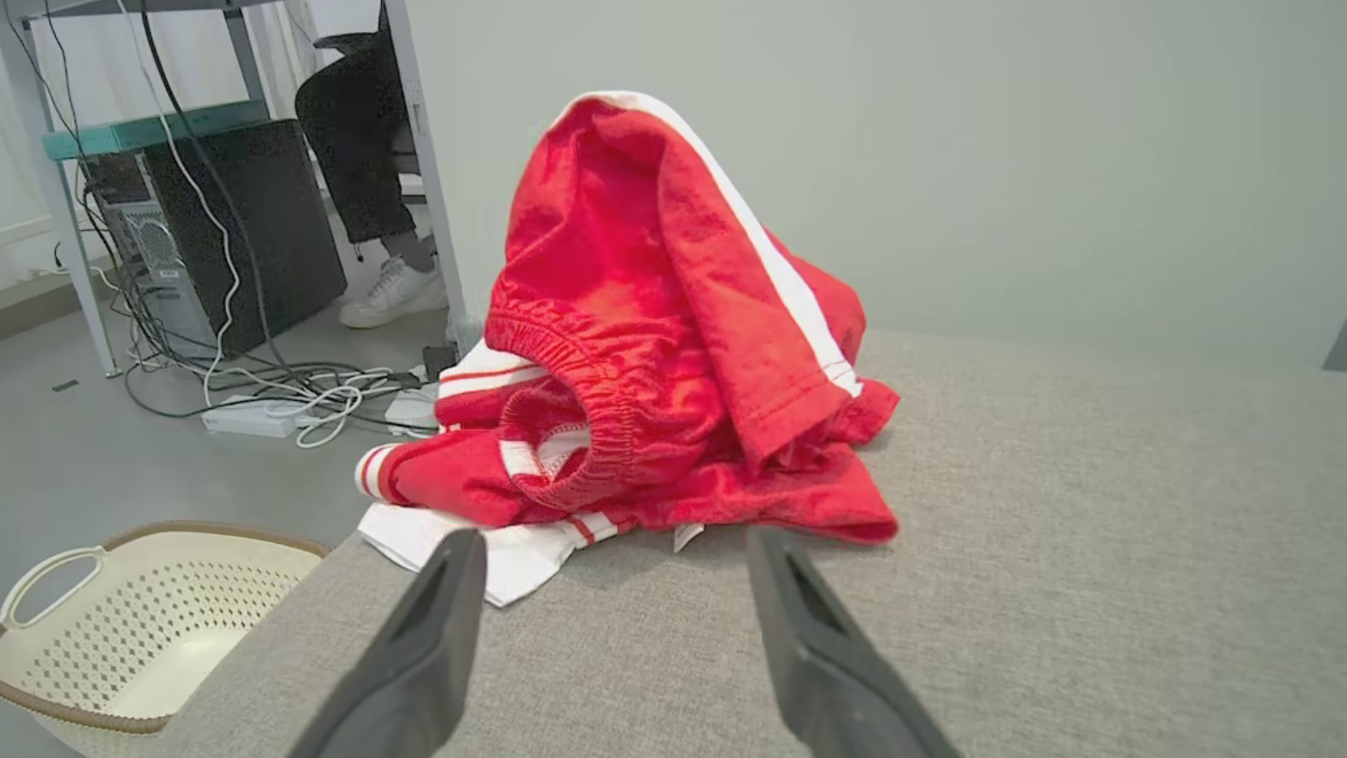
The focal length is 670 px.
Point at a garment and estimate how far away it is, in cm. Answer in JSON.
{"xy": [660, 405], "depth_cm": 25.1}
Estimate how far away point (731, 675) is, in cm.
21.9
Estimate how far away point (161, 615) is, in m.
0.697
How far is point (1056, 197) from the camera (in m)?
0.598
